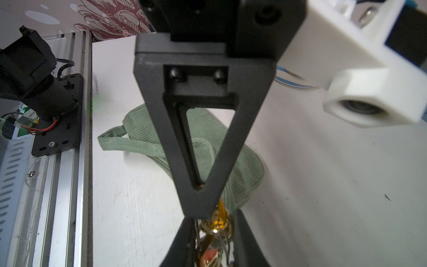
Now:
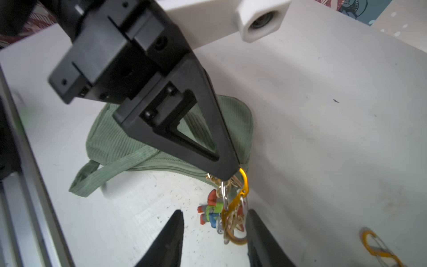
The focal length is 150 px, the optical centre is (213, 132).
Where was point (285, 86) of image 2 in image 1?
[333, 162]
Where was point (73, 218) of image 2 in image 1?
[103, 213]
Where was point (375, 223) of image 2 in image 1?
out of view
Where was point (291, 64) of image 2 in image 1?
[343, 141]
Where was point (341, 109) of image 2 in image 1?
[391, 209]
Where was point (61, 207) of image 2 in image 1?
[97, 197]
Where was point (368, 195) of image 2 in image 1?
out of view
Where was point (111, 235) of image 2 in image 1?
[131, 248]
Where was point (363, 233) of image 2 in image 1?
out of view
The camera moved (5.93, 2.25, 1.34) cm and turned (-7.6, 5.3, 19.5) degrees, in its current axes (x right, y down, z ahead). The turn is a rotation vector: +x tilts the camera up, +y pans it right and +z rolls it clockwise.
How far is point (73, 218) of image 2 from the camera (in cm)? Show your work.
Match in image 1: (103, 213)
Lens distortion: small, but non-square pixels can throw off triangulation
Depth ~ 21.7 cm
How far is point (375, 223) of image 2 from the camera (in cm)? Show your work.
Match in image 1: out of view, so can't triangulate
Depth ~ 20.0 cm
